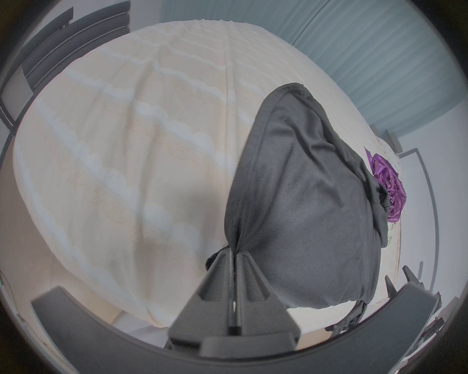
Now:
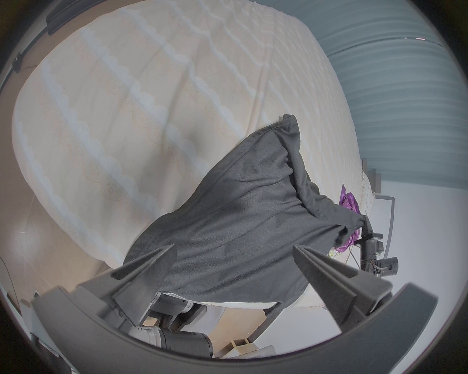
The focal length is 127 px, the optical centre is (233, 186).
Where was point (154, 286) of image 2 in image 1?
on the gripper
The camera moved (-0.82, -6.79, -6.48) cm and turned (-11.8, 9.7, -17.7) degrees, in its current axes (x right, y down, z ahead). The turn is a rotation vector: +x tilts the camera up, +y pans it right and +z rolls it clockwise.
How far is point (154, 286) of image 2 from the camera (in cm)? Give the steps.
In image 1: it moves with the camera, so can't triangulate
Depth by eye: about 5.7 cm
